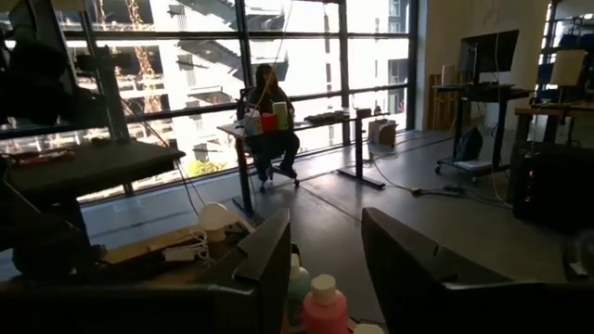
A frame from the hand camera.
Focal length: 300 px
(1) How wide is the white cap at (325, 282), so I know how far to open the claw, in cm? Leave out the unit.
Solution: 2.5
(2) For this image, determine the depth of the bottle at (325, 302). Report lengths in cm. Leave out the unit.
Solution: 32.3
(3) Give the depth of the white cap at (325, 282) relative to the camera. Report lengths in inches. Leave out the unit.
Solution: 12.9
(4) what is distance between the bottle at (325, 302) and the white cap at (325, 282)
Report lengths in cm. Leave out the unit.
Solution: 2.1
